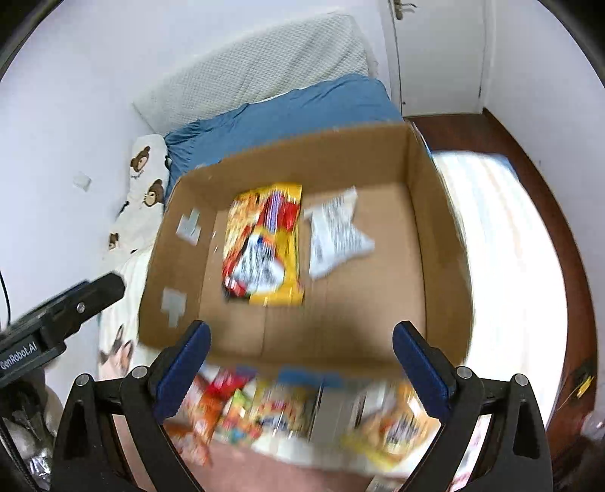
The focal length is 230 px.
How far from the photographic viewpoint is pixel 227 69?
861mm

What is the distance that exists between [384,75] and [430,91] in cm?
35.1

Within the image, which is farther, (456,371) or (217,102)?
(217,102)

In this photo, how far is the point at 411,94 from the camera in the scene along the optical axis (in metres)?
1.073

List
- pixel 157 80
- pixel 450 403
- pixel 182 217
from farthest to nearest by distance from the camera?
1. pixel 157 80
2. pixel 182 217
3. pixel 450 403

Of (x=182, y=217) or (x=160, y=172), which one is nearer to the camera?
(x=182, y=217)

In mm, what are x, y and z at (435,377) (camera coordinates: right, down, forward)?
(47, 43, 65)

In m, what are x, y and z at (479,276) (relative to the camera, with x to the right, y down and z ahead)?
(0.198, 0.022, 0.210)

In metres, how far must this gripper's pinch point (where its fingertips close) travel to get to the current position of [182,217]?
0.218

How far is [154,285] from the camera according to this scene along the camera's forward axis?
0.216 metres

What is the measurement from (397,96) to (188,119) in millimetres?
1249

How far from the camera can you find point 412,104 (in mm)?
1143

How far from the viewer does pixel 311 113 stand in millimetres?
819

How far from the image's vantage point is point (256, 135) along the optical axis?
0.876 meters

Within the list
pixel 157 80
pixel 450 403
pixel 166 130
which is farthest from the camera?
pixel 166 130

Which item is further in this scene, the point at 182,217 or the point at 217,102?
the point at 217,102

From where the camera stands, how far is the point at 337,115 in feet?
2.503

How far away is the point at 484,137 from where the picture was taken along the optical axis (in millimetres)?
1045

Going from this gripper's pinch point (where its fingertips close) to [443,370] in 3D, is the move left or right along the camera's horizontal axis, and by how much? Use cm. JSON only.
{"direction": "right", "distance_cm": 5.0}

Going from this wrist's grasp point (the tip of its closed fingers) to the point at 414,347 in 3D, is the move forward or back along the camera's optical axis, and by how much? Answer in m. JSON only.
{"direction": "back", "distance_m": 0.045}

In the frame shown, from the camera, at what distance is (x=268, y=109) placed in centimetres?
93.9

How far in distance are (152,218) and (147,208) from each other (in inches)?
2.56

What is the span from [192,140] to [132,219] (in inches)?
21.09

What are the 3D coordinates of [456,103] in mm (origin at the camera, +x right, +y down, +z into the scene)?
(1049, -1049, 1092)

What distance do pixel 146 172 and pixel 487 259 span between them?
4.097 ft

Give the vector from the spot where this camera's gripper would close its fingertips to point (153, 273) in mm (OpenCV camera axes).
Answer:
(-164, -19, 88)

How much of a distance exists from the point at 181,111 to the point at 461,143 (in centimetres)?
167.3
